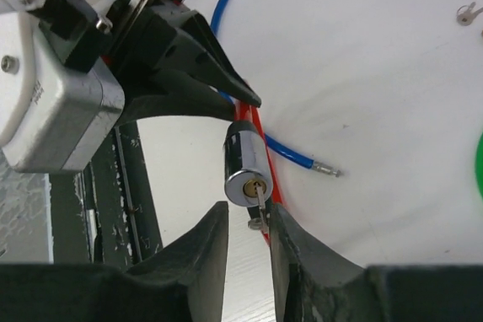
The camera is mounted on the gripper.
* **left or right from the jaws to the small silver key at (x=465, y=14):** Right
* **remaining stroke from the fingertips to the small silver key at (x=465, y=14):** 319 mm
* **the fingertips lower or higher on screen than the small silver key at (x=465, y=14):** Lower
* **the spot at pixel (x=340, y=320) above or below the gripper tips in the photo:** Below
